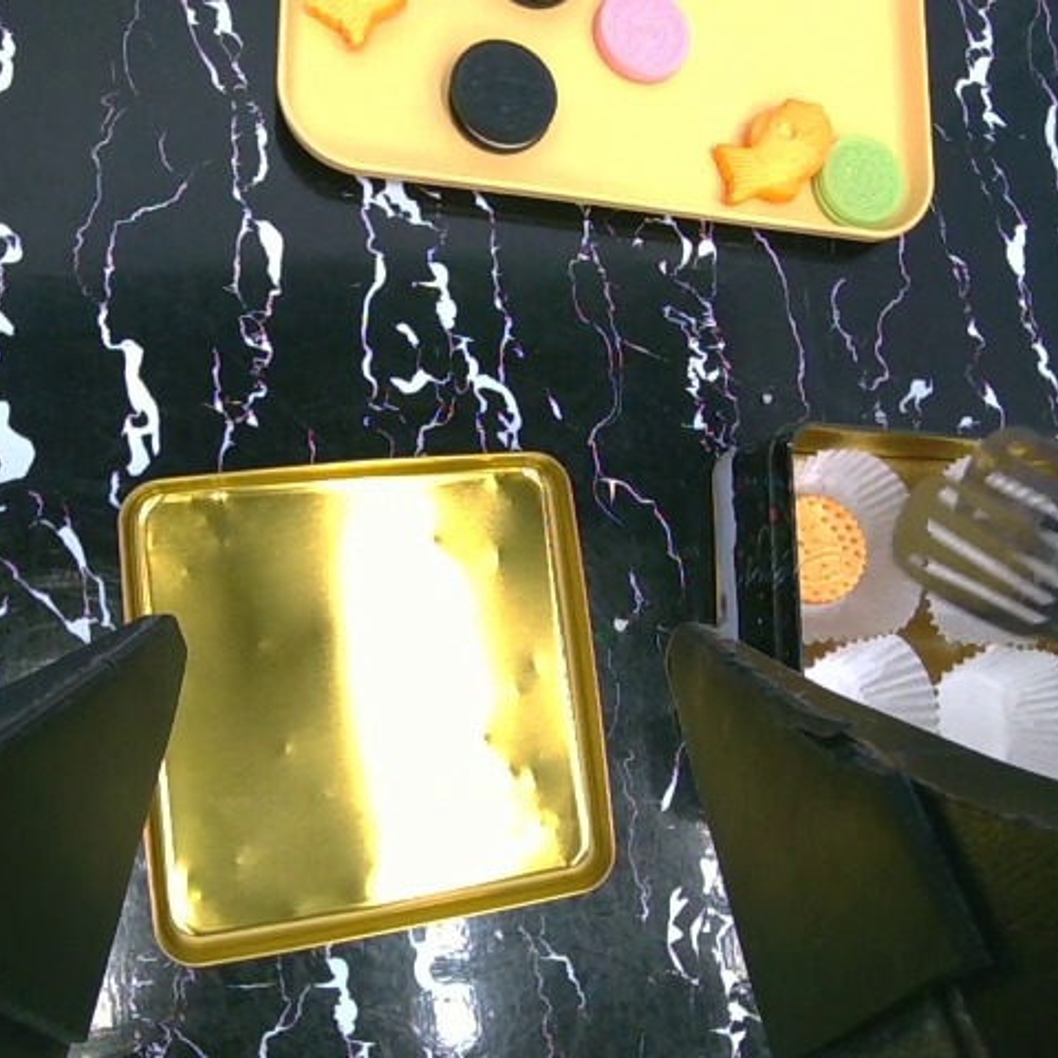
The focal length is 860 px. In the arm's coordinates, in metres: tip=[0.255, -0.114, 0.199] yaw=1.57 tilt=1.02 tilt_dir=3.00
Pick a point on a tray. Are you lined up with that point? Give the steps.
Tray: pixel (386, 754)
Spot straight below the gripper: (323, 651)
Offset right in the picture ≈ 0.026 m
Offset up in the picture ≈ -0.040 m
Picture right, in the arm's axes = (cos(yaw), sin(yaw)) = (cos(1.57), sin(1.57)) = (0.001, 1.000)
Picture up, in the arm's axes = (-sin(yaw), cos(yaw)) = (-1.000, 0.001)
Move = offset right × picture right + offset up × picture up = 0.026 × (0.001, 1.000) + (-0.040) × (-1.000, 0.001) = (0.040, 0.026) m
Target = tip + move = (0.255, -0.114) + (0.040, 0.026) = (0.295, -0.088) m
Length of the move = √(0.040² + 0.026²) = 0.048 m
Lined up (within 0.02 m)? 0.048 ≥ 0.02, so no
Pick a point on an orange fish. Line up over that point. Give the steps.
Orange fish: pixel (790, 142)
Spot straight below the gripper: (323, 651)
Offset right in the picture ≈ 0.201 m
Offset up in the picture ≈ 0.228 m
Picture right, in the arm's axes = (cos(yaw), sin(yaw)) = (cos(1.57), sin(1.57)) = (0.001, 1.000)
Picture up, in the arm's axes = (-sin(yaw), cos(yaw)) = (-1.000, 0.001)
Move = offset right × picture right + offset up × picture up = 0.201 × (0.001, 1.000) + 0.228 × (-1.000, 0.001) = (-0.228, 0.201) m
Target = tip + move = (0.255, -0.114) + (-0.228, 0.201) = (0.027, 0.087) m
Length of the move = √((-0.228)² + 0.201²) = 0.304 m
Lined up to begin with (within 0.02 m)? 0.304 ≥ 0.02, so no
